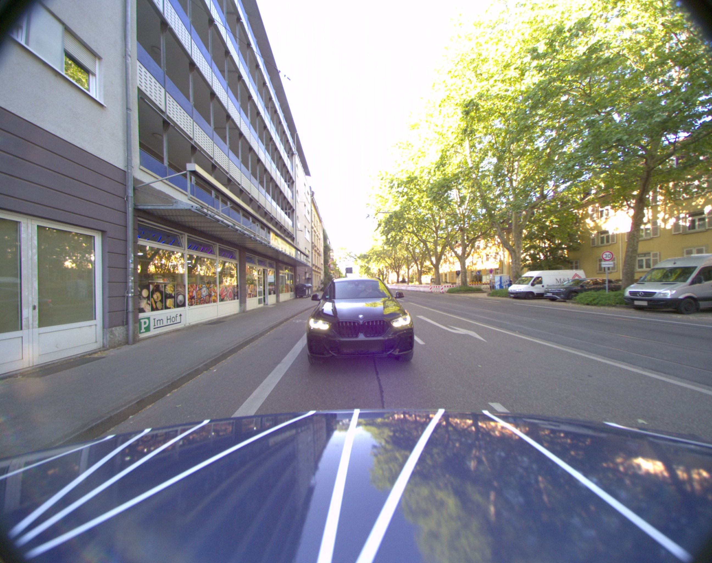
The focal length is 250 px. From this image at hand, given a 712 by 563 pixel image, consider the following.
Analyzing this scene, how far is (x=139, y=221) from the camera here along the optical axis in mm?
6035

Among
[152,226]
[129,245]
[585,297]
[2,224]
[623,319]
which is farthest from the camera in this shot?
[585,297]

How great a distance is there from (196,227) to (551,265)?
3560 centimetres

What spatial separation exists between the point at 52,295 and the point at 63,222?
4.22 ft

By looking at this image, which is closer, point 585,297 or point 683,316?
point 683,316

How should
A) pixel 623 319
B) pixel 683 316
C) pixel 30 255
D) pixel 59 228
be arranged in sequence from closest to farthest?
pixel 30 255, pixel 59 228, pixel 623 319, pixel 683 316

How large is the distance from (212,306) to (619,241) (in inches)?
1439

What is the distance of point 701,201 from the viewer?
772 inches

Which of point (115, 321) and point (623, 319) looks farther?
point (623, 319)

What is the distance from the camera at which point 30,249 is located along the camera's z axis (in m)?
4.05

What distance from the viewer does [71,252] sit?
4687 mm

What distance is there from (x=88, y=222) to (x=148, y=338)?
3030mm

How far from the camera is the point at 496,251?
45.8m

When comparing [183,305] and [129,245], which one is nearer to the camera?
[129,245]

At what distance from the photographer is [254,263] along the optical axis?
46.6ft

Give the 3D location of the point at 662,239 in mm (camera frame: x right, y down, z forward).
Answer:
(26988, -3969, 22093)

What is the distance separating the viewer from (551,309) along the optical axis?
13.7m

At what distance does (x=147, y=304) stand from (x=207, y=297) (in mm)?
2763

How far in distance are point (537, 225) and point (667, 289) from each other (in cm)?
2260

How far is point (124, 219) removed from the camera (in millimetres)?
5522

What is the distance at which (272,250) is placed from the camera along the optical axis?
12142 mm

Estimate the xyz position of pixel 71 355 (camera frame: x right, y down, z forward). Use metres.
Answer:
(-5.28, 1.31, 4.62)

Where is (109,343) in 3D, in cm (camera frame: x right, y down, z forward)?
(-518, 123, 522)
